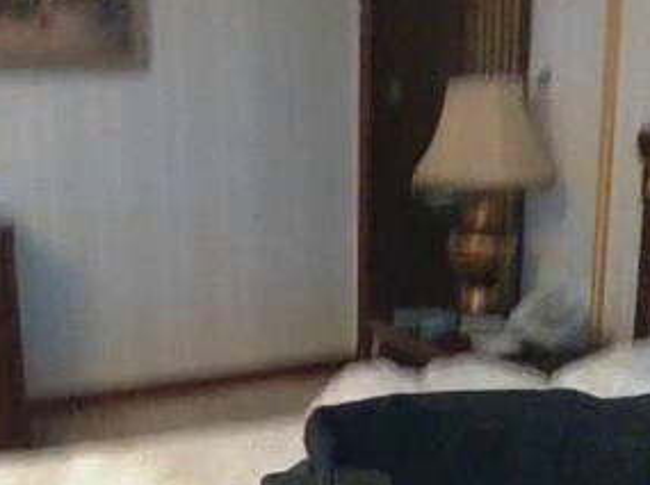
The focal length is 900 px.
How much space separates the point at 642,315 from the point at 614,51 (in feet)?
2.405

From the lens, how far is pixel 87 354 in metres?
3.585

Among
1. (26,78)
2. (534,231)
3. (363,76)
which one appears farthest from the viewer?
(363,76)

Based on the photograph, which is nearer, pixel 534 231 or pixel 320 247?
pixel 534 231

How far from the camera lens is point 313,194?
392.1 centimetres

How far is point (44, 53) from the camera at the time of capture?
334.8 cm

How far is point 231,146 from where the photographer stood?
146.84 inches

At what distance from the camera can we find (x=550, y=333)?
247.5 cm

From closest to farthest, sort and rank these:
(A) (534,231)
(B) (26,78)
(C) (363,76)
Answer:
(A) (534,231) < (B) (26,78) < (C) (363,76)

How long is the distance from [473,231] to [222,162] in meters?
1.320

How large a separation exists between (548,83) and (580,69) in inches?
5.57

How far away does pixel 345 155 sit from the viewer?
12.994ft

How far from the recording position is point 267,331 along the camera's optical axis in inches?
154.22

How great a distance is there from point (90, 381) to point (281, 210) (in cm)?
107.7

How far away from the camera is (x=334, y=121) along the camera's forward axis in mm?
3910

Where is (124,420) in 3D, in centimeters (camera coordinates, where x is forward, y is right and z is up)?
(350.2, -79.7, -70.9)

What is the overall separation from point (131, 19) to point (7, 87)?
1.772ft

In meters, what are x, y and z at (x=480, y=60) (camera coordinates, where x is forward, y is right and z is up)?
(3.075, 0.516, 0.608)

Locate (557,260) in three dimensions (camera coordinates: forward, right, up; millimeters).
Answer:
(2816, 714, -60)

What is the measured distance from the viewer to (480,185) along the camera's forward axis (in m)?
2.626

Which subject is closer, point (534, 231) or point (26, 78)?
point (534, 231)

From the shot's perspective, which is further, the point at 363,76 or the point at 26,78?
the point at 363,76

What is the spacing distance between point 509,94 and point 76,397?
6.857ft
